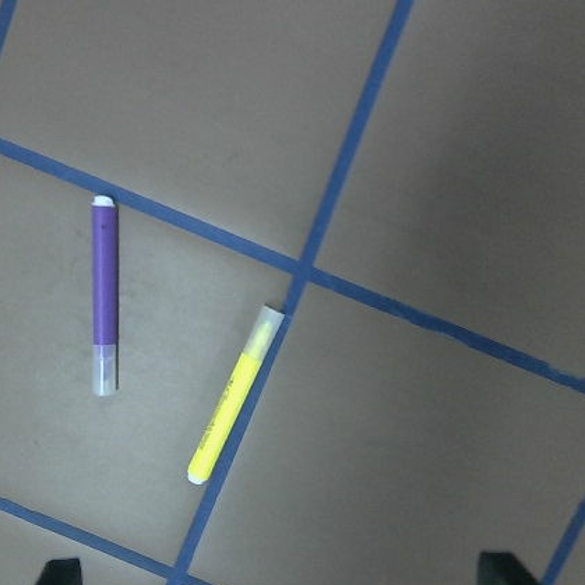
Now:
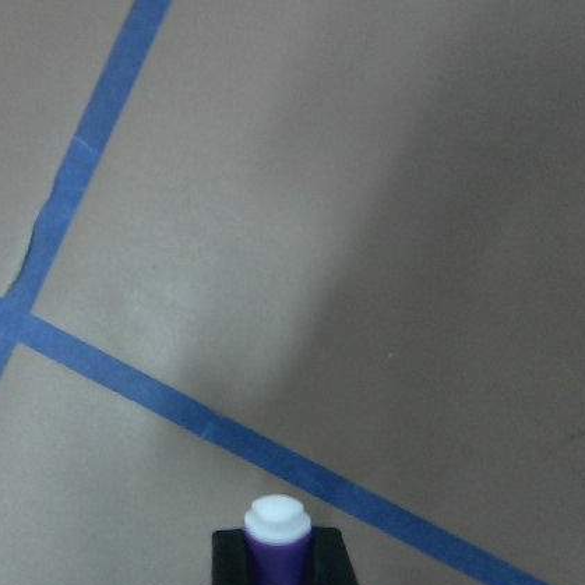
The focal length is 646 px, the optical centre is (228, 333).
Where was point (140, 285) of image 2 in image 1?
[37, 104]
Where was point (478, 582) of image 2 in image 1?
[228, 248]
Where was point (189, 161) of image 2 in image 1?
[56, 35]
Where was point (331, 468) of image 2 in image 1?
[145, 193]
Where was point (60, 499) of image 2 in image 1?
[6, 226]
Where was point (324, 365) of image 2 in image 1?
[136, 137]
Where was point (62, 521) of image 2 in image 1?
[8, 239]
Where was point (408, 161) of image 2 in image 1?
[165, 25]
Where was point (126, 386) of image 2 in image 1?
[35, 159]
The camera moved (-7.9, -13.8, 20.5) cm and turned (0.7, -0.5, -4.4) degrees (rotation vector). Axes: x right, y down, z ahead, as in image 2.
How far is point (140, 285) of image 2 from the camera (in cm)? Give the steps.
In image 1: (37, 104)
Lens distortion: small
Without the rotation = (37, 104) rotated by (-0.7, 0.5, 4.4) degrees = (62, 100)
Disparity in y = 100 - 285 = -185 px
Pixels from centre = 100 - 333 = -233 px
Depth = (focal length * move down - pixels from centre * move ahead) / disparity = (646 * (-13.8) - (-233) * 20.5) / (-185) = (-8914.8 - (-4776.5)) / (-185) = -4138.3 / (-185) = 22.4 cm
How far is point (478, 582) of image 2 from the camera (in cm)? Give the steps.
In image 1: (228, 248)
Lens distortion: small
Without the rotation = (228, 248) rotated by (-0.7, 0.5, 4.4) degrees = (240, 256)
Disparity in y = 256 - 582 = -326 px
Pixels from centre = 256 - 333 = -77 px
Depth = (focal length * move down - pixels from centre * move ahead) / disparity = (646 * (-13.8) - (-77) * 20.5) / (-326) = (-8914.8 - (-1578.5)) / (-326) = -7336.3 / (-326) = 22.5 cm
